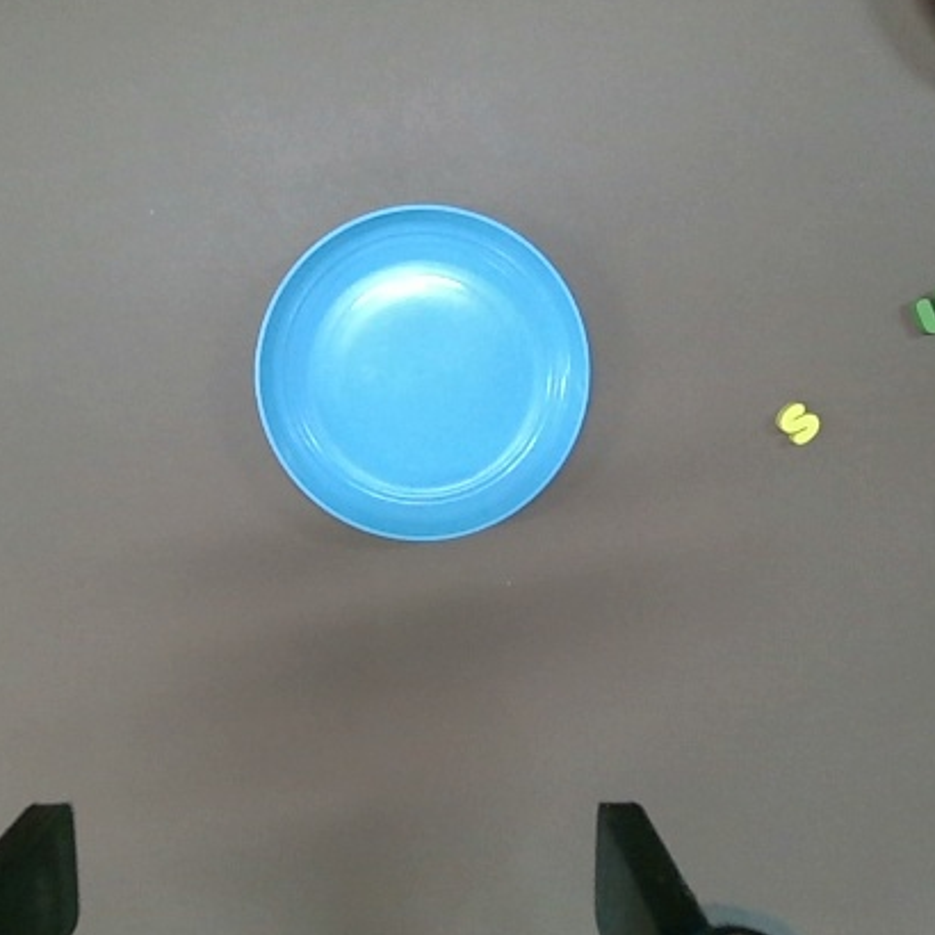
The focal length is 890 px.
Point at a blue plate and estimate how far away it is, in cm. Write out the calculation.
Position in the image: (420, 375)
Edges: (254, 374), (589, 374)
Apparent size = 589 − 254 = 335 px
Actual size ≈ 19.8 cm
Depth = focal length × actual size ÷ apparent size = 890 × 19.8 ÷ 335 = 52.6 cm
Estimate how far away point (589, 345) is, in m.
0.541
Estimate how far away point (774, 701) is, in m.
0.585
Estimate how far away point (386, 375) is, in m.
0.540
